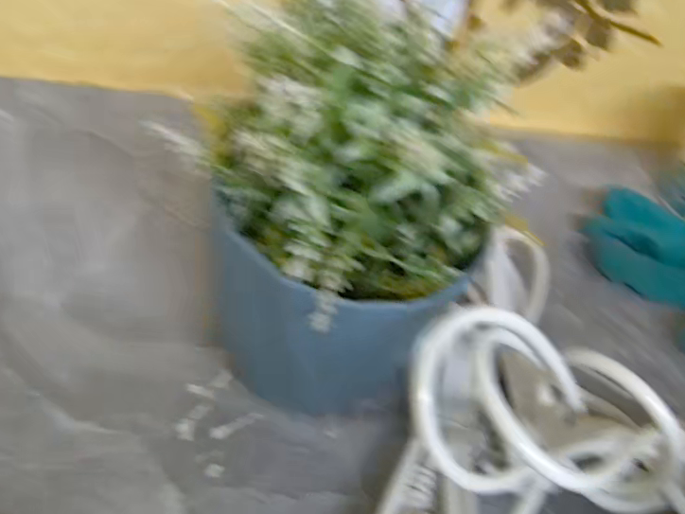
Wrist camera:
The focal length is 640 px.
larger camera distance the spot at (x=272, y=347) or the spot at (x=656, y=297) - The spot at (x=656, y=297)
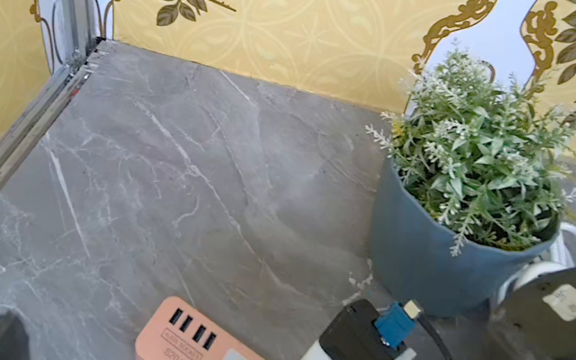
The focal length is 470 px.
larger camera distance the spot at (x=474, y=125) or the spot at (x=405, y=40) - The spot at (x=405, y=40)
